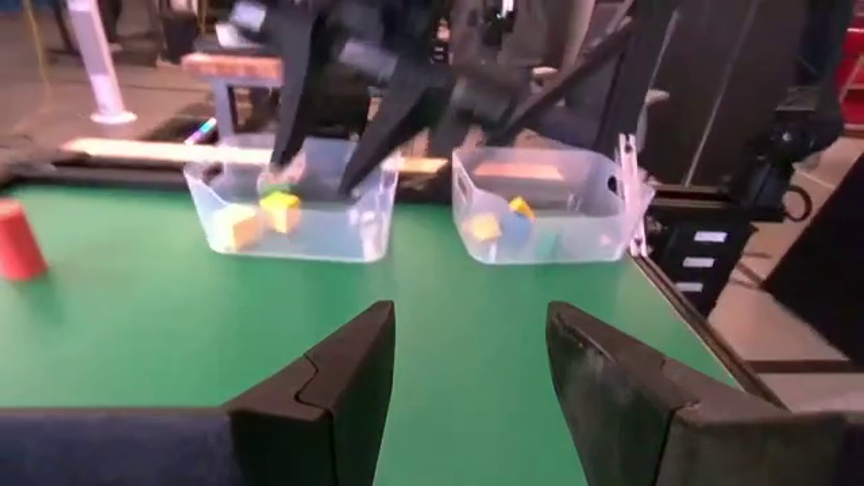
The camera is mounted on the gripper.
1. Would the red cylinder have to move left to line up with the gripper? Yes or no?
No
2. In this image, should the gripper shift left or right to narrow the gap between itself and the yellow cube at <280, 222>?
left
